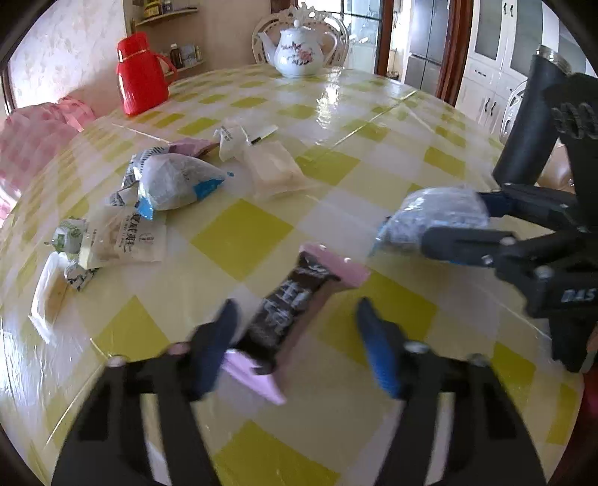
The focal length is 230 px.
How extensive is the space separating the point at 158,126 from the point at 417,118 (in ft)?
1.538

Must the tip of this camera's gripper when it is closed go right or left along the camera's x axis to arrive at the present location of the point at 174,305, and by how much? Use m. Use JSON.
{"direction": "left", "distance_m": 0.078}

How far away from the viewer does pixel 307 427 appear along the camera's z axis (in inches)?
3.42

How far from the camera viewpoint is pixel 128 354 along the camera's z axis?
10.4cm

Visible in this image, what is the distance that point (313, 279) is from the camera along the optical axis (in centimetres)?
10.6

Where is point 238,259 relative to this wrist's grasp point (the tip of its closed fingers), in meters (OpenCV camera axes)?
(-0.039, -0.026, 0.018)

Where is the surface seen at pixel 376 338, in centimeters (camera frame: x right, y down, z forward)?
(3.3, 3.9, 8.8)

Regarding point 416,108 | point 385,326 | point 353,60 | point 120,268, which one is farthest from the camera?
point 353,60

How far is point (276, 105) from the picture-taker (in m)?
0.335

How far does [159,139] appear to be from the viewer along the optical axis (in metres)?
0.285

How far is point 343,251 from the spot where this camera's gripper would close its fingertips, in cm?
4.8

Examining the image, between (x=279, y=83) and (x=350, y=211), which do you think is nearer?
(x=350, y=211)

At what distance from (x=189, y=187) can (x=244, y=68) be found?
2.580ft

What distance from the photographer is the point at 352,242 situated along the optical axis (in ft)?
0.513

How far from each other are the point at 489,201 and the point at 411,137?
18.8 centimetres

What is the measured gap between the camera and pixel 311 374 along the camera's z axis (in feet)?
0.343

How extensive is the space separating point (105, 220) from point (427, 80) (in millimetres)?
2965

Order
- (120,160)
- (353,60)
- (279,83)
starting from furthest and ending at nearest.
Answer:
(353,60) → (279,83) → (120,160)

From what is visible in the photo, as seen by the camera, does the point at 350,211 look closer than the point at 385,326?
No

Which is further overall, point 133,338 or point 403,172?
point 403,172

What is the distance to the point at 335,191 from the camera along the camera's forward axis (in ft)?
0.622

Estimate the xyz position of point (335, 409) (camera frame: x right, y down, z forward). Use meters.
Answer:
(0.018, 0.081, 0.093)

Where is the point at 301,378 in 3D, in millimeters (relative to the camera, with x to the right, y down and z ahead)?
(1, 67, 104)

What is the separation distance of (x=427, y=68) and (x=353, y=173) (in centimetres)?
280.3

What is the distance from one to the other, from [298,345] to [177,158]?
0.166 m

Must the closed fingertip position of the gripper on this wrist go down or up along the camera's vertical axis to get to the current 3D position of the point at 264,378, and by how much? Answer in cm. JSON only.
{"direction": "down", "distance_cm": 2.6}

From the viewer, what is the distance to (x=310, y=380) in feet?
0.337
